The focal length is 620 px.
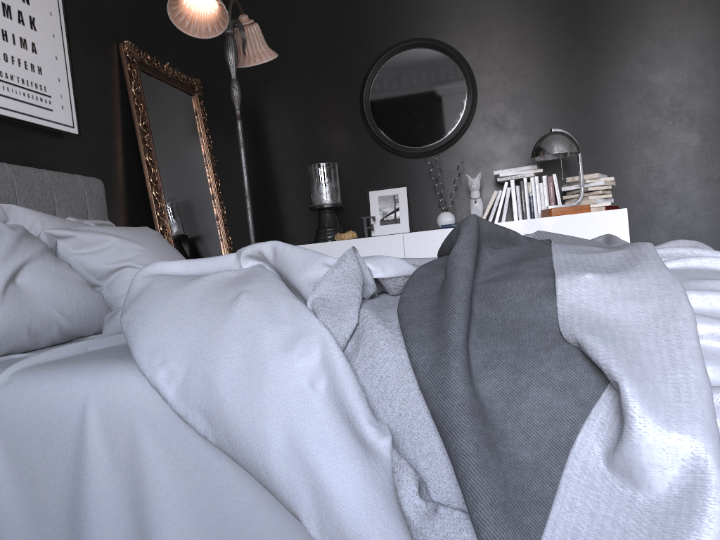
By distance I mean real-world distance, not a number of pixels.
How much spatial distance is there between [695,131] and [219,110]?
11.9 feet

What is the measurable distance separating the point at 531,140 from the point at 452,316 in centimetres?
401

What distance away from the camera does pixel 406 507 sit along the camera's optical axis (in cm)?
90

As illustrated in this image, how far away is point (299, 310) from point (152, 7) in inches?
146

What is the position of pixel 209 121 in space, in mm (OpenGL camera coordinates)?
(-1175, 1257, -4882)

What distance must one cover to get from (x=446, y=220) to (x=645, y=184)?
1.51m

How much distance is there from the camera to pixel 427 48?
4.84 m

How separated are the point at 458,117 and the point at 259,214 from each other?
1.81 m

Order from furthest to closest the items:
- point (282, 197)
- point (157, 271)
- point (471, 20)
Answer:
point (282, 197), point (471, 20), point (157, 271)

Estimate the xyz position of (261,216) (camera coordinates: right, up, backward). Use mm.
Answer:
(-825, 558, -5246)

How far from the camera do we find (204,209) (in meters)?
4.39

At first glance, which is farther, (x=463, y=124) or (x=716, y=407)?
(x=463, y=124)

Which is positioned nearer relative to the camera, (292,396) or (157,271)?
(292,396)

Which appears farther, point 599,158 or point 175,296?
point 599,158

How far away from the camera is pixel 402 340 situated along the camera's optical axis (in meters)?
1.15

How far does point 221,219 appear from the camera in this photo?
15.1ft

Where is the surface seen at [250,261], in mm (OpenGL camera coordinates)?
(-290, 54, -1653)

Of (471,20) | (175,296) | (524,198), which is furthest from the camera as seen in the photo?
(471,20)

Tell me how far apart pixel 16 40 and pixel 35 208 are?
0.82 metres

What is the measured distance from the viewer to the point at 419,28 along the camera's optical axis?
4.88 metres

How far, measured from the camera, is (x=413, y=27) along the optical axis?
4.89m

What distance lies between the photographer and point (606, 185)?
170 inches

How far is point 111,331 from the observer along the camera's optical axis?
1804mm
